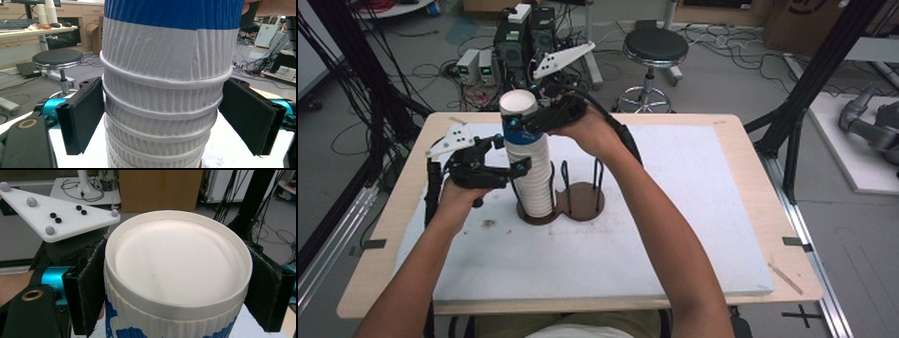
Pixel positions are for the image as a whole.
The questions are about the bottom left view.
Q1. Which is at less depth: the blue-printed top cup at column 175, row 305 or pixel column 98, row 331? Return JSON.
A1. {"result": "blue-printed top cup at column 175, row 305"}

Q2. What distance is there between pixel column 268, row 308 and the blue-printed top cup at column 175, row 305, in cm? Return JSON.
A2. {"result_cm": 4}

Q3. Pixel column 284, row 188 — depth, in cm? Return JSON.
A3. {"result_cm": 240}

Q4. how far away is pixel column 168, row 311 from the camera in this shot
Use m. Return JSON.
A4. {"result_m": 0.07}

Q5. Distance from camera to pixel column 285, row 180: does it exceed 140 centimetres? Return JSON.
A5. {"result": true}

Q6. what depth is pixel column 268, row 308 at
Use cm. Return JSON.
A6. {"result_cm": 8}

